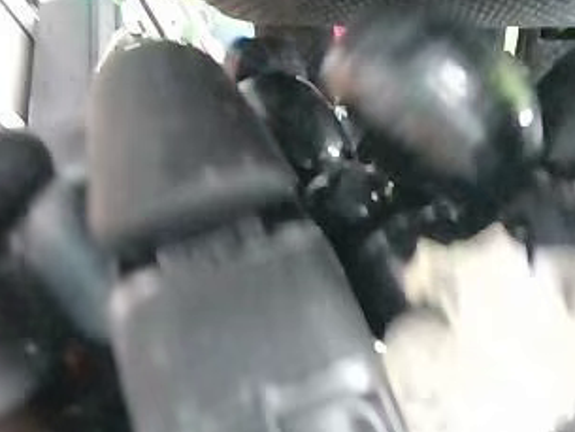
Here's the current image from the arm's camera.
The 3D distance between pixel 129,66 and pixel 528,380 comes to 7.0 centimetres.
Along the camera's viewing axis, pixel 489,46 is 8.4 centimetres out.
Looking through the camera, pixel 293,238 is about 7.0 centimetres away.
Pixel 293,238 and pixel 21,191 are 4.0 centimetres apart.
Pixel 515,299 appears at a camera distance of 7.5 centimetres.
